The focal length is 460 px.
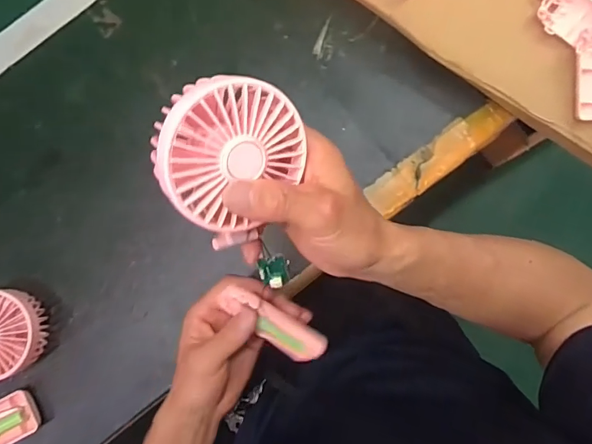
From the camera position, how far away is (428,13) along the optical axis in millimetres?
484

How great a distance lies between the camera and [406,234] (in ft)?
1.063

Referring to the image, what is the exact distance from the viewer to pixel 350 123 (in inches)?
19.20

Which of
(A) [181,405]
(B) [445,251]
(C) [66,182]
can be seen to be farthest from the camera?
(C) [66,182]

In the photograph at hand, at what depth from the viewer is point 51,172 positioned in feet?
1.707

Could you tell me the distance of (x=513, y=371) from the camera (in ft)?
1.581

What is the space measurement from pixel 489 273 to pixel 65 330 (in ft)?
1.413

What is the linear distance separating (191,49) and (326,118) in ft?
0.565

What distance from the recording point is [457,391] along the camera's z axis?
446 millimetres

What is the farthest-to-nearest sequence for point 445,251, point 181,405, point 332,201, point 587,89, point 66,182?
point 66,182 > point 587,89 > point 181,405 > point 445,251 > point 332,201

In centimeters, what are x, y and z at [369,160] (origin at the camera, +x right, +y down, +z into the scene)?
(7.9, -6.5, 48.2)

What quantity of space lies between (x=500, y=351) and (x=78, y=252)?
1.560 ft

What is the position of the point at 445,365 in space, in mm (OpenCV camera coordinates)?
(162, 155, 488)

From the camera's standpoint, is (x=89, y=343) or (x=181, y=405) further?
(x=89, y=343)

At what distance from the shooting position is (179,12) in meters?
0.519

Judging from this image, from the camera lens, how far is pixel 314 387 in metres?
0.495

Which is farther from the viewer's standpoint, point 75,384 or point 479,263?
point 75,384

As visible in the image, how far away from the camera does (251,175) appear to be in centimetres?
26.4

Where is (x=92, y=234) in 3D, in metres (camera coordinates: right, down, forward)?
(-0.221, 0.014, 0.507)

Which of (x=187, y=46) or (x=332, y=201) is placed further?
(x=187, y=46)

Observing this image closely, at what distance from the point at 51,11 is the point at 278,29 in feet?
0.843

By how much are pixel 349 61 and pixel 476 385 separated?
36.1 centimetres

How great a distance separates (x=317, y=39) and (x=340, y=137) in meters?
0.116
